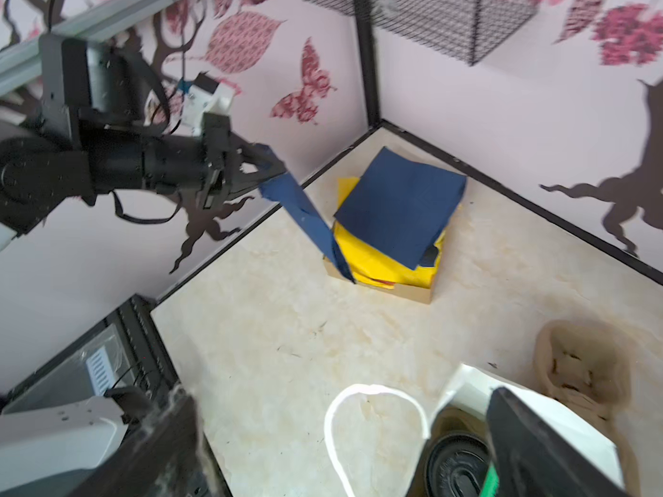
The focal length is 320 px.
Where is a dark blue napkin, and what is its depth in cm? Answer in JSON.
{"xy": [400, 205], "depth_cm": 63.3}
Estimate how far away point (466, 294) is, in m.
0.578
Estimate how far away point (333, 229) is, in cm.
65.3
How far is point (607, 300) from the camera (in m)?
0.530
